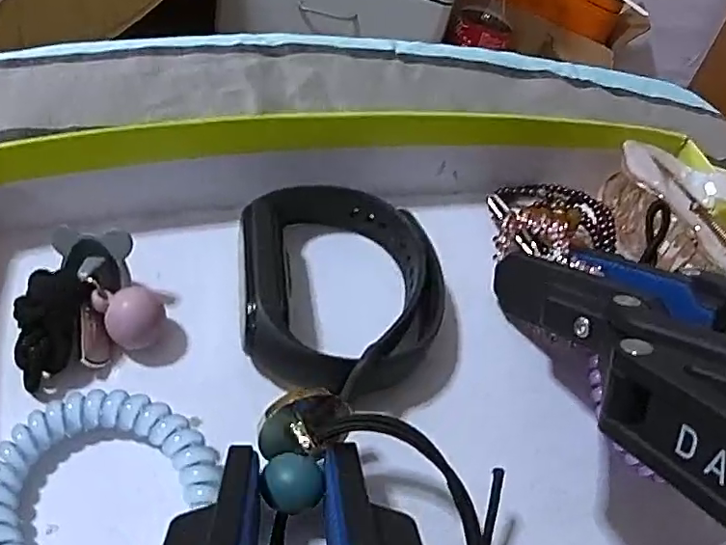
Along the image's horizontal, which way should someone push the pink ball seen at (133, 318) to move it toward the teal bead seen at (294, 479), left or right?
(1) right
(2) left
(1)
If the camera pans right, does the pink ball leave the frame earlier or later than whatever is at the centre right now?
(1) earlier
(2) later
(1)
